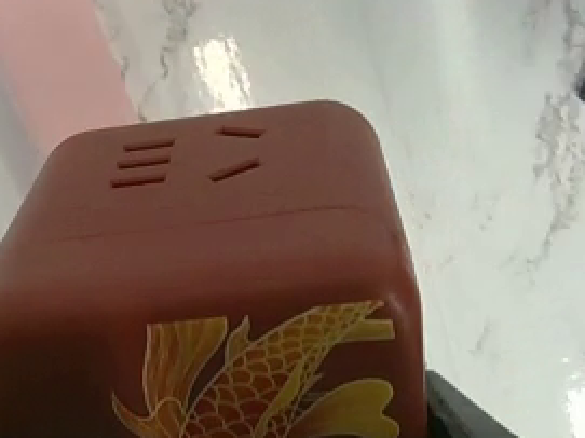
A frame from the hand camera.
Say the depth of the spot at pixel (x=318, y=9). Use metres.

I'd say 0.276 m.

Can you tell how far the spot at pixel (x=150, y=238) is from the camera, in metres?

Maybe 0.105 m.

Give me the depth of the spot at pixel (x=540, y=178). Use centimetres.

31.7 cm or so.

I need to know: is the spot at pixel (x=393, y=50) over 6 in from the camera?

yep

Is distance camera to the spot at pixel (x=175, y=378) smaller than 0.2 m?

yep

